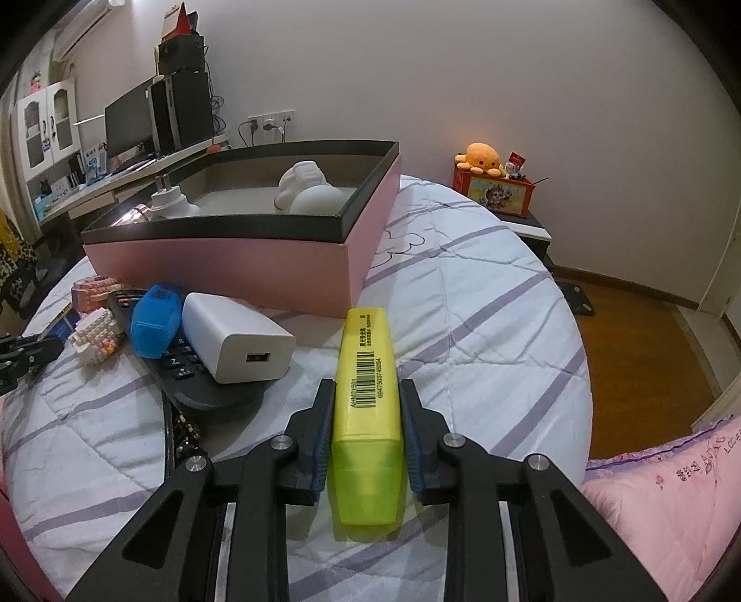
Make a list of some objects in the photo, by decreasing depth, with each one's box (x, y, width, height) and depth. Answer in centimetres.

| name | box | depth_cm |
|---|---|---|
| red box | [452, 168, 83, 49] | 98.8 |
| orange octopus plush | [455, 143, 48, 34] | 91.8 |
| pink box | [83, 141, 318, 177] | 13.6 |
| white power adapter | [182, 293, 113, 91] | 10.3 |
| black remote control | [107, 289, 158, 126] | 9.8 |
| blue highlighter | [129, 285, 53, 74] | 9.4 |

